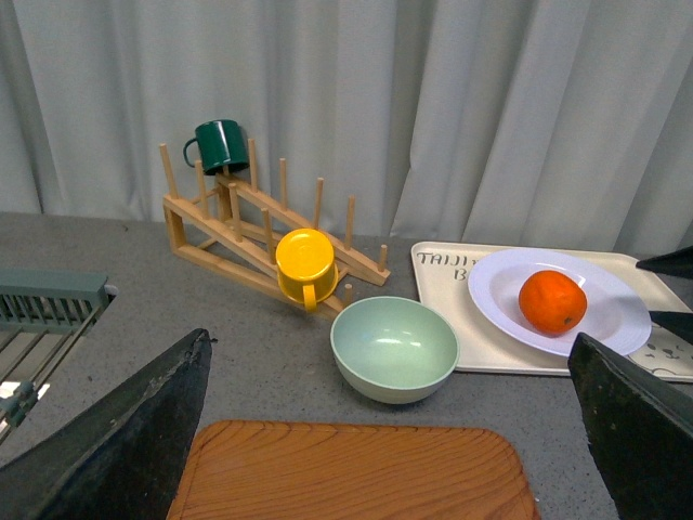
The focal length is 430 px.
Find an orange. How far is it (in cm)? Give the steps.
Pixel: (552, 302)
Edges: (528, 278), (575, 325)
Apparent size = sqrt((575 - 528)^2 + (325 - 278)^2) = 66 px
Real size ≈ 8.0 cm
Distance from the camera = focal length * real size / apparent size = 430 * 8.0 / 66 = 52.1 cm
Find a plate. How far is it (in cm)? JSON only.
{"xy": [617, 316], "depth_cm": 57.3}
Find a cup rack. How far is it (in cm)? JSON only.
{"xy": [214, 226], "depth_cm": 59.1}
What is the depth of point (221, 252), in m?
0.674
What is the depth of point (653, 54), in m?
0.577
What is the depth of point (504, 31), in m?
0.584
